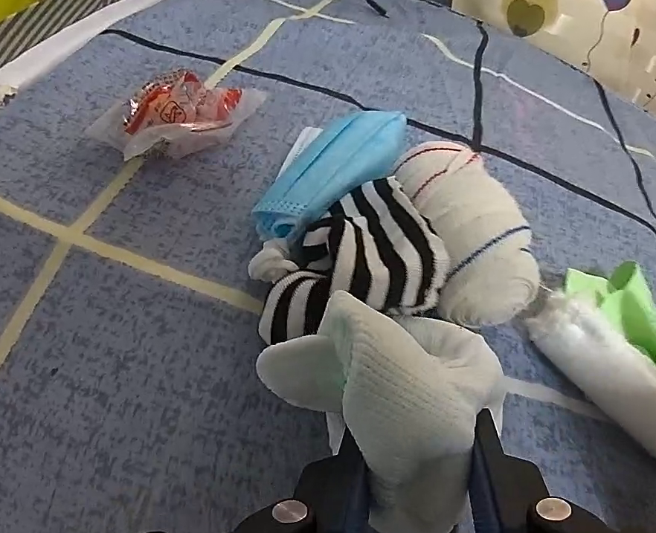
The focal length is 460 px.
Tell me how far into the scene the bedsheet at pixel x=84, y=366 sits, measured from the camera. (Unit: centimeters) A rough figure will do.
14 cm.

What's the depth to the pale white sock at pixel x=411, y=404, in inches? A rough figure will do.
4 in.

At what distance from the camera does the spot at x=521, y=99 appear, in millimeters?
352 mm.

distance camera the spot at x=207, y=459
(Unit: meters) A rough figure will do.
0.13 m.

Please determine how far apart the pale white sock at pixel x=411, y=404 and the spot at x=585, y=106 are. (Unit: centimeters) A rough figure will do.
44 cm.

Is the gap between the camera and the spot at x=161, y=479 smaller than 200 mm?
Yes.

